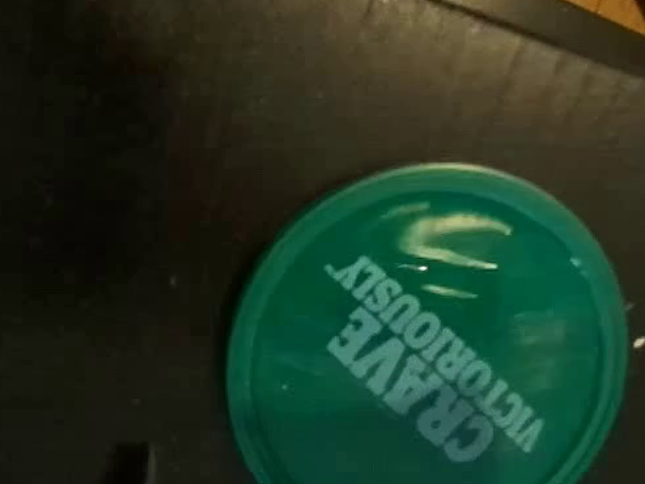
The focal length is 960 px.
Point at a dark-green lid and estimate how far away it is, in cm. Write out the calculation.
Location: (428, 359)
Endpoints: (226, 361), (627, 361)
Apparent size = 627 − 226 = 401 px
Actual size ≈ 8.8 cm
Distance from the camera = focal length × actual size ÷ apparent size = 960 × 8.8 ÷ 401 = 21.1 cm
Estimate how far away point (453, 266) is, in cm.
20.0
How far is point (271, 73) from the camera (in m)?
0.191
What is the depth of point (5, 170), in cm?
19.2
